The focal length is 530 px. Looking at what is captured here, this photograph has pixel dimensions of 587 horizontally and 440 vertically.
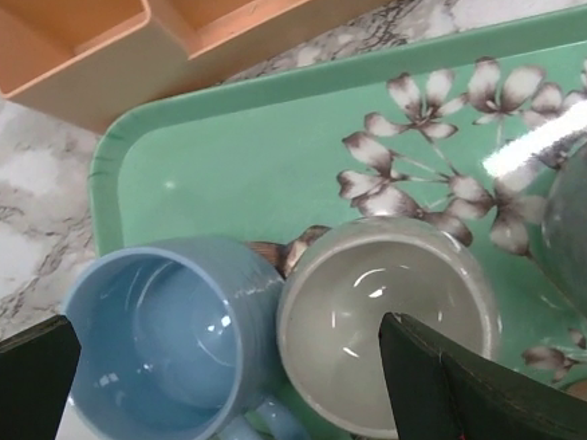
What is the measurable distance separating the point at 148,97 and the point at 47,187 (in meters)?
0.097

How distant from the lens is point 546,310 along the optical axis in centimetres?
26.7

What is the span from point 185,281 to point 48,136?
0.135m

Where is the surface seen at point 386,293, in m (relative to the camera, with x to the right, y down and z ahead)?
(0.047, 0.038, 0.270)

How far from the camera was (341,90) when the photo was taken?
296 mm

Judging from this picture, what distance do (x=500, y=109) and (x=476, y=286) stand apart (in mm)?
124

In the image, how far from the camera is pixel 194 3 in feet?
0.916

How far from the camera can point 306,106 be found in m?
0.299

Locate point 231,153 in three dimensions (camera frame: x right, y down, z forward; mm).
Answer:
(-36, -38, 305)

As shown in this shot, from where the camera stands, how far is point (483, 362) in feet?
0.341

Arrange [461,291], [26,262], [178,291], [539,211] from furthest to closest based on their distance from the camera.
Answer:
1. [26,262]
2. [178,291]
3. [539,211]
4. [461,291]

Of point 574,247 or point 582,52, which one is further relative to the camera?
point 582,52

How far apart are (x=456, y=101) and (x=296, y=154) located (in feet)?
0.286

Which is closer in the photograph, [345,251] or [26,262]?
[345,251]

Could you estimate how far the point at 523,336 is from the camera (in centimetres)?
26.8

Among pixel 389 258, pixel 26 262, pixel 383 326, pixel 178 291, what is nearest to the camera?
pixel 383 326

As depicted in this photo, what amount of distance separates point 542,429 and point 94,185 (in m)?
0.284

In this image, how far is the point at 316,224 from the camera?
0.292 m

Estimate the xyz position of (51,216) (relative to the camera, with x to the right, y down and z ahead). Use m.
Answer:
(-0.156, -0.002, 0.329)

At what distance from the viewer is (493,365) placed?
0.336ft

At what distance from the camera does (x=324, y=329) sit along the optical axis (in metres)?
0.265

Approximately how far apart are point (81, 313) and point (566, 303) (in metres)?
0.235

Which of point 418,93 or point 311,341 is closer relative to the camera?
point 311,341
